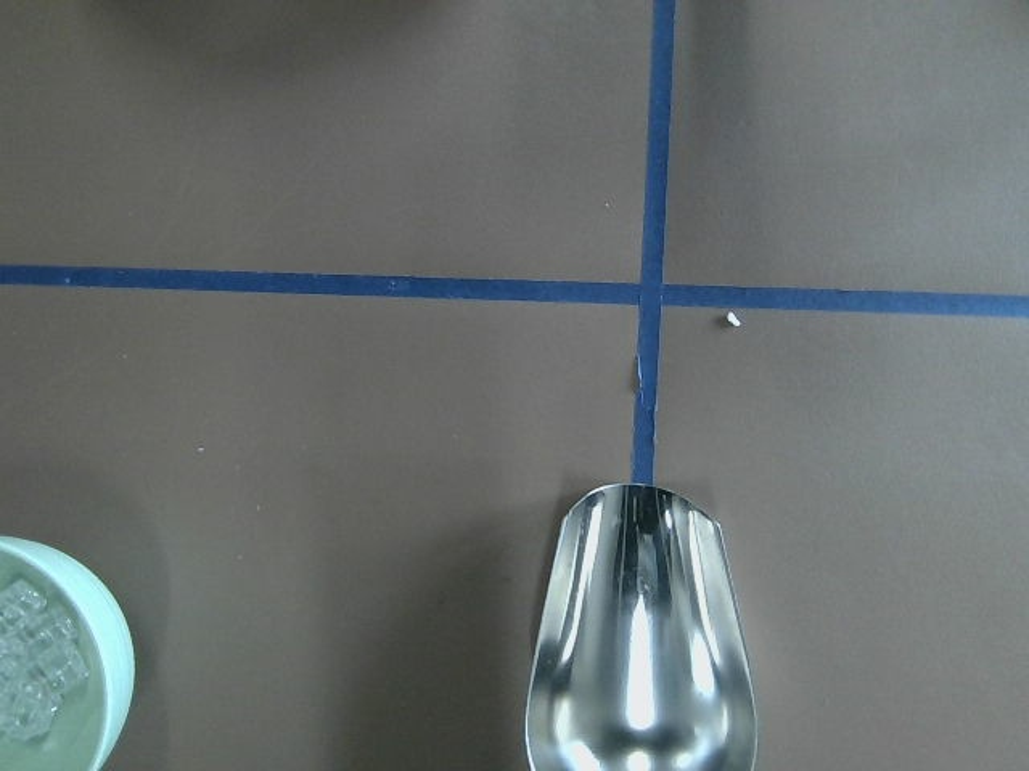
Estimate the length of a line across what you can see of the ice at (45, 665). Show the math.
Real size ≈ 6.3 cm
Edge pixels: (45, 598), (45, 734)
Apparent size = 734 − 598 = 136 px
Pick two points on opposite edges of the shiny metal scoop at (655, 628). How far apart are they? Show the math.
Real size ≈ 8.7 cm
Edge pixels: (541, 628), (738, 628)
Apparent size = 738 − 541 = 197 px
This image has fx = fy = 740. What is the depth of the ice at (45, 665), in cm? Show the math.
Depth = focal length × real size ÷ apparent size = 740 × 6.3 ÷ 136 = 34.3 cm
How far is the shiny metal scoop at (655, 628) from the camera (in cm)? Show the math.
Depth = focal length × real size ÷ apparent size = 740 × 8.7 ÷ 197 = 32.7 cm
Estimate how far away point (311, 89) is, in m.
0.362
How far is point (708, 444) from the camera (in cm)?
34.9
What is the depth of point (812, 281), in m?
0.345
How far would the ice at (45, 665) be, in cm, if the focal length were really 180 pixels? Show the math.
Depth = focal length × real size ÷ apparent size = 180 × 6.3 ÷ 136 = 8.3 cm
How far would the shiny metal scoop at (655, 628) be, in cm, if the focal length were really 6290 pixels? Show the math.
Depth = focal length × real size ÷ apparent size = 6290 × 8.7 ÷ 197 = 277.8 cm
